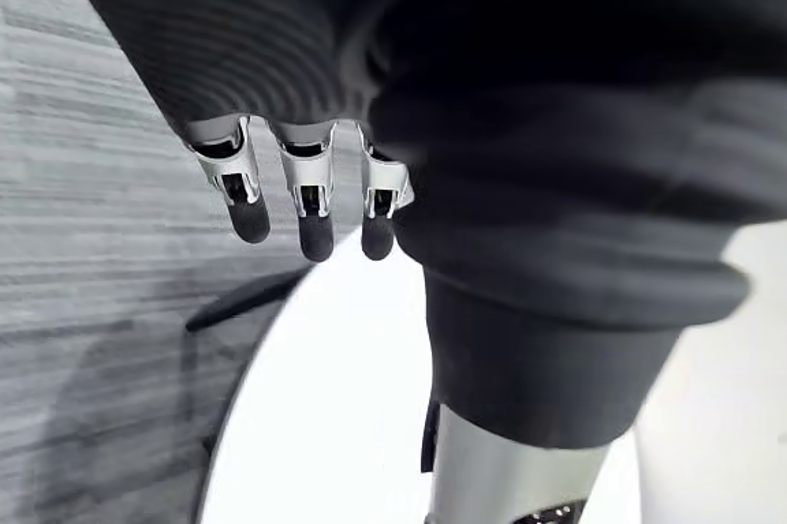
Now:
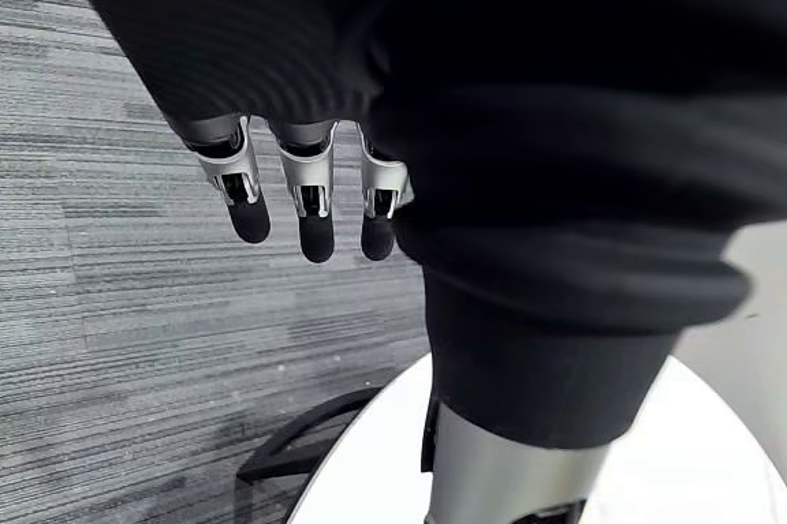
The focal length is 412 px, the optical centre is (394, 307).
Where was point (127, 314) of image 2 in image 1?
[73, 147]
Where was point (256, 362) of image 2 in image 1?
[207, 226]
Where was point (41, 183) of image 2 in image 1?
out of view
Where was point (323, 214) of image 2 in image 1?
on the gripper
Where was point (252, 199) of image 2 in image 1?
on the gripper
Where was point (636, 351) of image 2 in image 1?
on the gripper
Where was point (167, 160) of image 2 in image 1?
out of view
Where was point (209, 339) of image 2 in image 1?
[161, 192]
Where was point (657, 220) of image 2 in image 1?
on the gripper
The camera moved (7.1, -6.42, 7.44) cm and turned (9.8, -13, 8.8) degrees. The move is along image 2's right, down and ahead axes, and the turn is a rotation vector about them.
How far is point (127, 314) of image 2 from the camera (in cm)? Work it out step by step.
Match in image 1: (73, 147)
Lens distortion: small
Without the rotation = (73, 147) rotated by (-9.8, 13, -8.8) degrees = (199, 274)
Shift in x = 199 - 127 = 72 px
Pixels from centre = 199 - 394 = -195 px
Depth = (focal length * move right - pixels from centre * move ahead) / shift = (412 * 7.1 - (-195) * 7.44) / 72 = (2925.2 - (-1450.8)) / 72 = 4376 / 72 = 60.8 cm
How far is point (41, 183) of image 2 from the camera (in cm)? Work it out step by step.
Match in image 1: out of view, so can't triangulate
Estimated depth: about 61.8 cm
